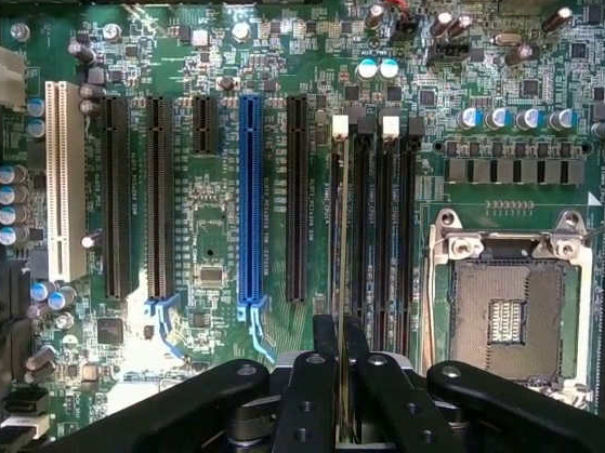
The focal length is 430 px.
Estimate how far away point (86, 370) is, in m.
0.20
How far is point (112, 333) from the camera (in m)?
0.20
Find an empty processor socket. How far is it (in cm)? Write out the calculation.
Position in the image: (508, 314)
Edge pixels: (452, 317), (559, 321)
Apparent size = sqrt((559 - 452)**2 + (321 - 317)**2) = 107 px
Physical size ~ 4.9 cm
Depth = focal length * physical size / apparent size = 430 * 4.9 / 107 = 19.7 cm
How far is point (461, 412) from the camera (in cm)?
9.4
